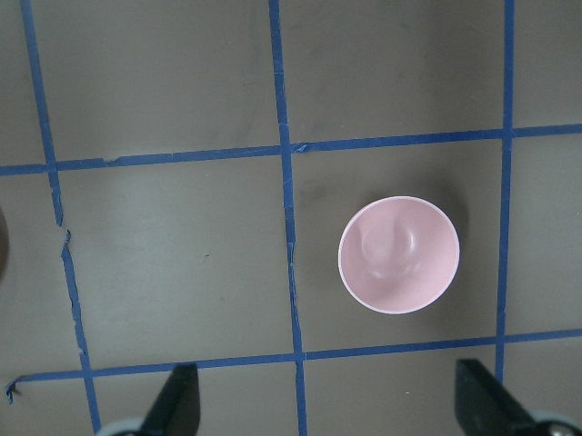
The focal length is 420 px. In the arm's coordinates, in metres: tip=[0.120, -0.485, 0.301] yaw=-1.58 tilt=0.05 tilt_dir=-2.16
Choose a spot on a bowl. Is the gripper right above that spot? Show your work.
Bowl: pixel (398, 252)
Going straight down, the gripper lands at: (295, 236)
Gap right in the picture ≈ 0.112 m
Gap up in the picture ≈ -0.020 m
Picture right, in the arm's axes = (cos(yaw), sin(yaw)) = (cos(-1.58), sin(-1.58)) = (-0.009, -1.000)
Picture up, in the arm's axes = (-sin(yaw), cos(yaw)) = (1.000, -0.009)
Move = gap right · picture right + gap up · picture up = 0.112 · (-0.009, -1.000) + (-0.020) · (1.000, -0.009) = (-0.021, -0.112) m
Goal = tip + move = (0.120, -0.485) + (-0.021, -0.112) = (0.099, -0.597) m
Length of the move = √((-0.021)² + (-0.112)²) = 0.114 m
Lined up (within 0.02 m)? 0.114 ≥ 0.02, so no
